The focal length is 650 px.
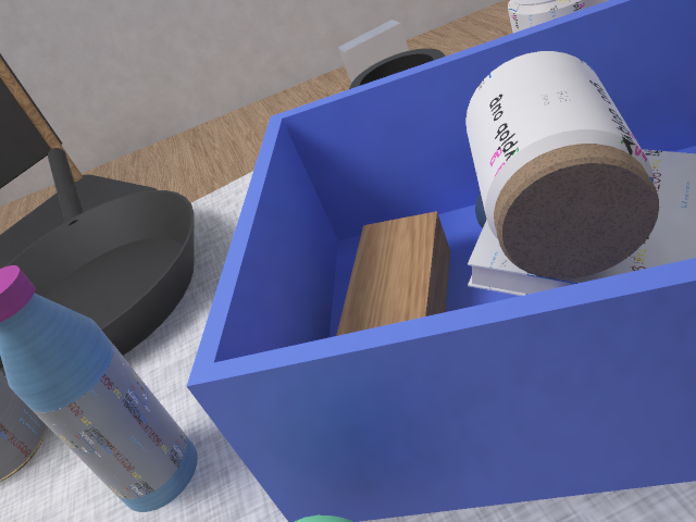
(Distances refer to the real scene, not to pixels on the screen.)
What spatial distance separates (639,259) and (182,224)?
0.41 metres

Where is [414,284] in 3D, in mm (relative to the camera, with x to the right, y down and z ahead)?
(41, 14, 402)

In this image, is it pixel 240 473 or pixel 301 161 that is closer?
pixel 240 473

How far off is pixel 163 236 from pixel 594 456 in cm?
47.7

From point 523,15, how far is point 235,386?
16.07 inches

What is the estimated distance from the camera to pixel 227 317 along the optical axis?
306mm

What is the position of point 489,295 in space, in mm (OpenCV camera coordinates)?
(91, 22, 425)

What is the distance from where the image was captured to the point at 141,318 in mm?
508

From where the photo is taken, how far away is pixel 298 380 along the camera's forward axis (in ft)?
0.88

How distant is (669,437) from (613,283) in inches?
3.41

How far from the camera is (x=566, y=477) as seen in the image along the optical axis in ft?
0.99

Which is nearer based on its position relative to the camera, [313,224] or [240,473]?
[240,473]

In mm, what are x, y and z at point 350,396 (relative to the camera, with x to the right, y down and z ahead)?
(1, 57, 274)

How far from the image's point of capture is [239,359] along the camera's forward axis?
277mm

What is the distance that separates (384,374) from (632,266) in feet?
0.51

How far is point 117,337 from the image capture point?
1.640 ft

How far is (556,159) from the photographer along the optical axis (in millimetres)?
290

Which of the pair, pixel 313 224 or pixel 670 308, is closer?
pixel 670 308

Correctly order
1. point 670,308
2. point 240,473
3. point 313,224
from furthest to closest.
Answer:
point 313,224 > point 240,473 > point 670,308

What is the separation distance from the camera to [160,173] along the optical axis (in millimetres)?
2760

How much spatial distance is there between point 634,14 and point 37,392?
1.354 ft

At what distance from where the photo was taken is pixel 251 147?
2.62m

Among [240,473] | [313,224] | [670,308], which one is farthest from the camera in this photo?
[313,224]
